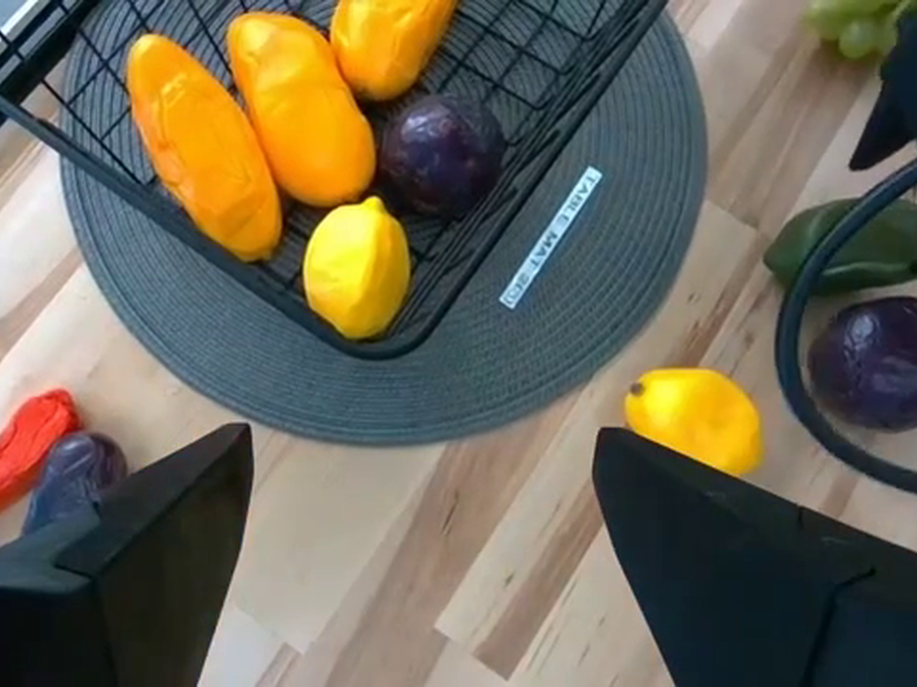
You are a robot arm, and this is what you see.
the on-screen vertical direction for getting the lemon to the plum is up
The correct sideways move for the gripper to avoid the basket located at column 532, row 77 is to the left.
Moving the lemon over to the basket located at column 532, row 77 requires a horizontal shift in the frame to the right.
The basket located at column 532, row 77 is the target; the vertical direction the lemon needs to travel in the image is up.
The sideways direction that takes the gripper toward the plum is right.
